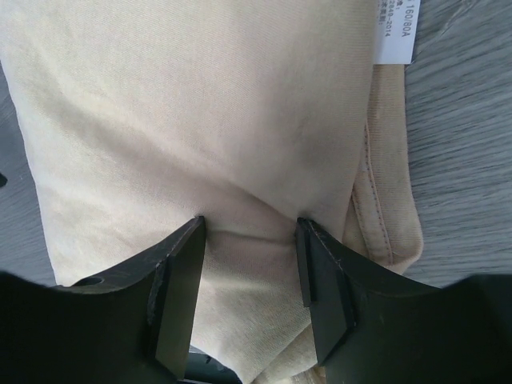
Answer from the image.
**Question:** Is the gripper pointing at the tan cloth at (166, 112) tightly enough, meaning within 3.9 cm?
**Answer:** No

**Question:** The white care label — how far ahead of the fingertips along the approach axis? A rough figure will do. Use a full sentence.
**Answer:** Along where the gripper points, the separation between its tips and the white care label is 4 cm.

**Question:** To grab the white care label, do I steer left or right? Use a full sentence.
**Answer:** The side of the gripper that the white care label is on is the right.

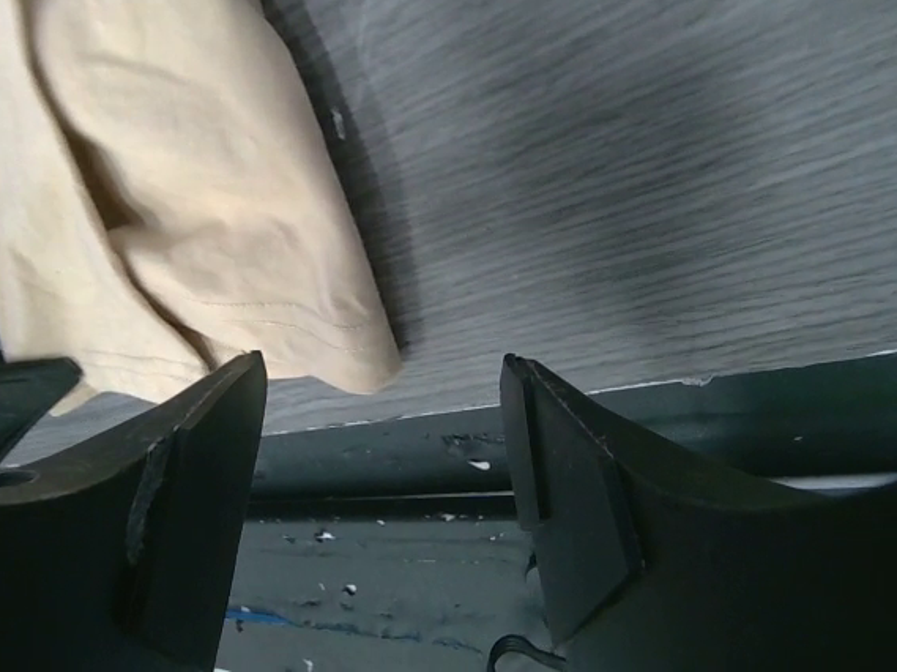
**Question:** The tan cloth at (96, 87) — how far ahead of the fingertips along the approach axis? A rough figure will do. Use a full sentence.
**Answer:** Along where the gripper points, the separation between its tips and the tan cloth is 9 cm.

**Question:** To grab the tan cloth, do I steer left or right? Use a full sentence.
**Answer:** The side of the gripper that the tan cloth is on is the left.

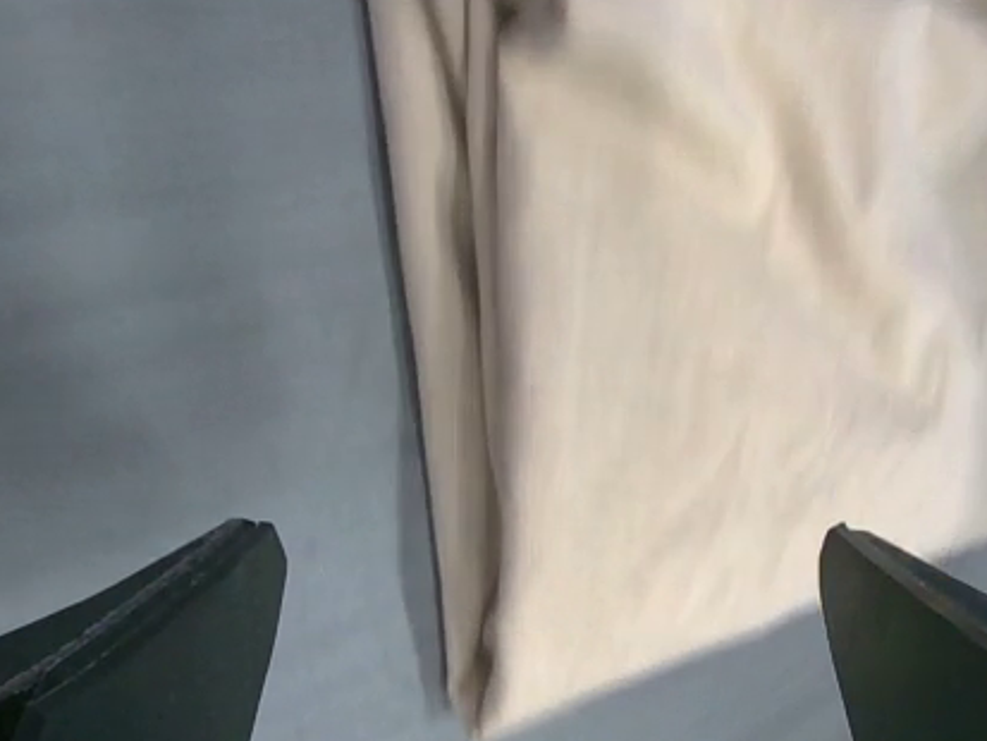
**Question:** The tan cloth at (703, 89) — how far ahead of the fingertips along the approach axis? A rough figure will do. Use a full sentence.
**Answer:** Along where the gripper points, the separation between its tips and the tan cloth at (703, 89) is 13 cm.

**Question:** To grab the tan cloth at (703, 89), do I steer left or right? Use a full sentence.
**Answer:** The side of the gripper that the tan cloth at (703, 89) is on is the right.

